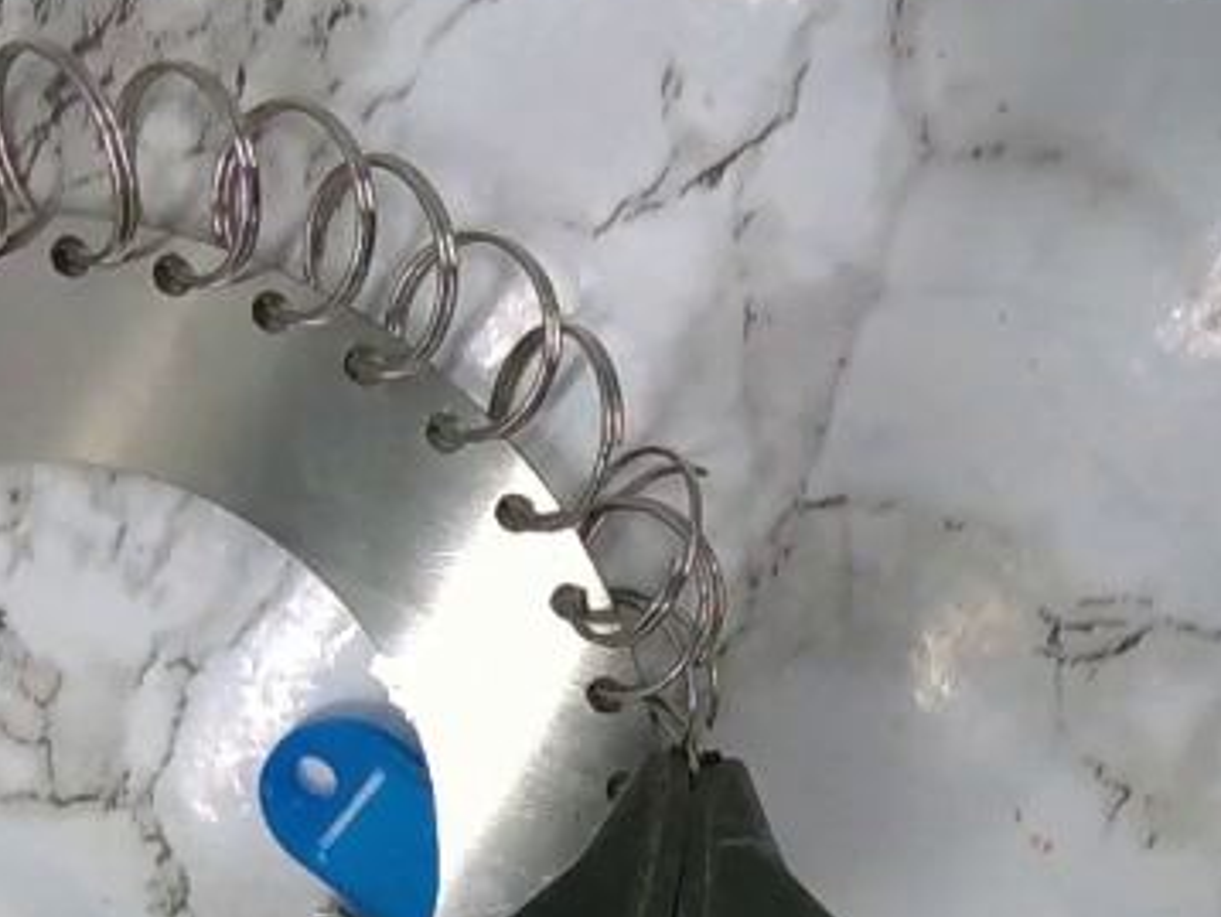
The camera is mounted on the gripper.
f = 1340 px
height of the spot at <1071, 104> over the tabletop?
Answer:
0 mm.
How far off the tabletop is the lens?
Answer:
152 mm.
